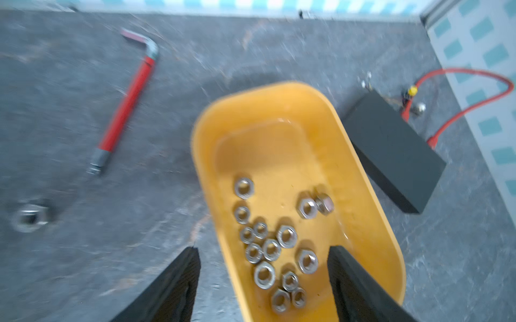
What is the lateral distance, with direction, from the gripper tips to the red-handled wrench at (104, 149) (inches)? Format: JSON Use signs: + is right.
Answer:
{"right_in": -7.0}
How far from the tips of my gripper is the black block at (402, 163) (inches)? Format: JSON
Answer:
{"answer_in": 10.7}
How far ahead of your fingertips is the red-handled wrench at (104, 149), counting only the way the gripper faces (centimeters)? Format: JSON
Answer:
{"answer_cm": 12.5}
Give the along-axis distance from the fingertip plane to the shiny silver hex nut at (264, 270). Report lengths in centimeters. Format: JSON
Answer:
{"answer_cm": 7.0}
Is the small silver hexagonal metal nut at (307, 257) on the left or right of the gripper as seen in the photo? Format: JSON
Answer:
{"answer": "right"}
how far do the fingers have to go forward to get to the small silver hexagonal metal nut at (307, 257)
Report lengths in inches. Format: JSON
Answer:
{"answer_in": 3.4}
